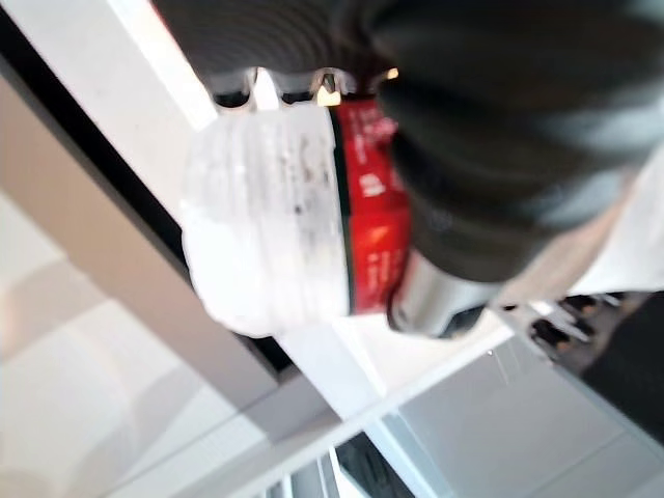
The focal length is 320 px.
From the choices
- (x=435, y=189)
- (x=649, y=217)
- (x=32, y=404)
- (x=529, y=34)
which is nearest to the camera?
(x=529, y=34)

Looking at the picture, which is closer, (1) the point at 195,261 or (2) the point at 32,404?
(1) the point at 195,261

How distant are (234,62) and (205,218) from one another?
0.037 metres

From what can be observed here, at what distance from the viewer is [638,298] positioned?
138 millimetres

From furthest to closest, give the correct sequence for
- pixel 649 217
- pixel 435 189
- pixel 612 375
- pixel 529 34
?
1. pixel 612 375
2. pixel 649 217
3. pixel 435 189
4. pixel 529 34

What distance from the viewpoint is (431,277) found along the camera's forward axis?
78mm

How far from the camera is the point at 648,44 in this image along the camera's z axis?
0.124 ft

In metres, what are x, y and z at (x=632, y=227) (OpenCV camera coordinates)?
(0.075, -0.010, 0.083)

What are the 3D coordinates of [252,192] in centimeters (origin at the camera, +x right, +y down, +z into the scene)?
(-2.1, -1.9, 8.1)

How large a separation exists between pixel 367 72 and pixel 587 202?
0.180ft

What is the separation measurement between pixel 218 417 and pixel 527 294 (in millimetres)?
268

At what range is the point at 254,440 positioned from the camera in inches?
11.77

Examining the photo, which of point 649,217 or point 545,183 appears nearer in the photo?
point 545,183

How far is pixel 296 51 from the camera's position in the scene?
70 millimetres

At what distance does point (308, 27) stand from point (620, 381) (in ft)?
0.552

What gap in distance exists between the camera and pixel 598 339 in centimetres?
14.2

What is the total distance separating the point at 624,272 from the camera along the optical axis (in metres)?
0.092

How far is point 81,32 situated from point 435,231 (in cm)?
18.7

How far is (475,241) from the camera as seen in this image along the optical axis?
63 millimetres

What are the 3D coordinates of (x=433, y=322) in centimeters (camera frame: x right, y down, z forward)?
(2.6, 1.5, 9.0)

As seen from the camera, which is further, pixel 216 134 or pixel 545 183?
pixel 216 134

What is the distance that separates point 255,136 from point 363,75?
31 mm

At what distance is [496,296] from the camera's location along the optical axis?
0.084 m
